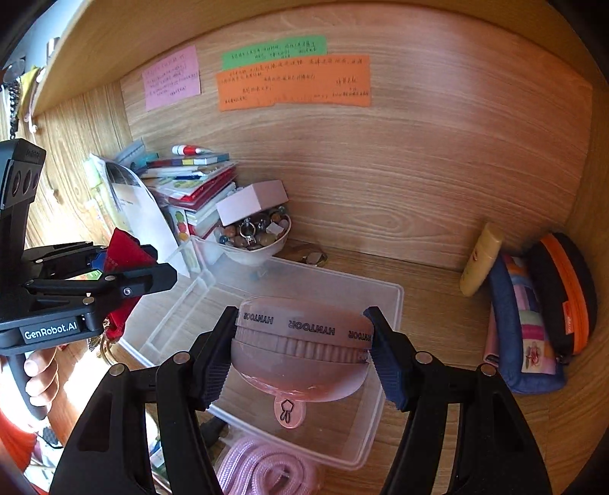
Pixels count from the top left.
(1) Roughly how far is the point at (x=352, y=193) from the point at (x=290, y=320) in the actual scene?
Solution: 256 mm
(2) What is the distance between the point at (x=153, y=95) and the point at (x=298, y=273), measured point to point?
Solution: 402 mm
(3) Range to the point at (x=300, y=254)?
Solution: 342 mm
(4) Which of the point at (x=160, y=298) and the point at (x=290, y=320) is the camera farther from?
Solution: the point at (x=160, y=298)
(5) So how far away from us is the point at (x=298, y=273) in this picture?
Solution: 240 mm
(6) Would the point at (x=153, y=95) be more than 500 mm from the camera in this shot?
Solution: no
